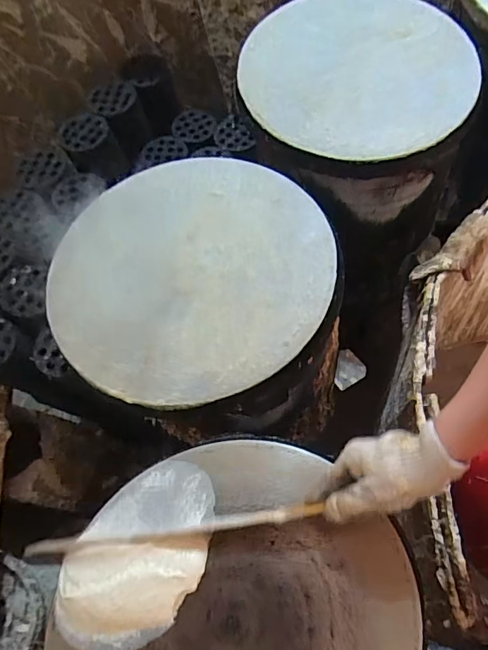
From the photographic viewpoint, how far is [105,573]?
46.8 centimetres

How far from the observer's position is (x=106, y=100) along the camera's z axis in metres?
1.107

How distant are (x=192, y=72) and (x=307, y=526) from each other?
1175 mm

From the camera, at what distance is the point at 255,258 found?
24.85 inches

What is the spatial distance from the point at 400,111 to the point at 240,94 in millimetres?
263

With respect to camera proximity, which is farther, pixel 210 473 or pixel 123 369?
pixel 123 369

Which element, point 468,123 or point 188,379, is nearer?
point 188,379

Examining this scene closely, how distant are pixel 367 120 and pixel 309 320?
361 millimetres

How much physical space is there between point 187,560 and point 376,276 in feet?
2.460

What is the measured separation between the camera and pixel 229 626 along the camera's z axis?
42.6 cm

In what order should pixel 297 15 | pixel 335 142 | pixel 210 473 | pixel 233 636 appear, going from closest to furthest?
pixel 233 636
pixel 210 473
pixel 335 142
pixel 297 15

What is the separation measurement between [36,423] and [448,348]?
47.13 inches

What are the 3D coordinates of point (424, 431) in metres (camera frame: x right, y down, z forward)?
(0.172, 0.102, 0.393)

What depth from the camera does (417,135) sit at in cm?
70.7

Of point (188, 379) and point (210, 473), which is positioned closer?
point (210, 473)

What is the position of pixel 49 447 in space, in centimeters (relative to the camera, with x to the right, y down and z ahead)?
(-42.0, 29.4, 111.0)

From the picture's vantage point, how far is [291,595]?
430 millimetres

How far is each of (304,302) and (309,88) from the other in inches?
15.73

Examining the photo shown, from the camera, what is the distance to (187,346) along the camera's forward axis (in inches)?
23.59

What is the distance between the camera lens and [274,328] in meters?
0.586

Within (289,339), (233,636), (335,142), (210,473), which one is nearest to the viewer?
(233,636)

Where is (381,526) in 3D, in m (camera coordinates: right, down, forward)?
(0.153, 0.225, 0.451)

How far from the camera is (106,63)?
129.7 centimetres
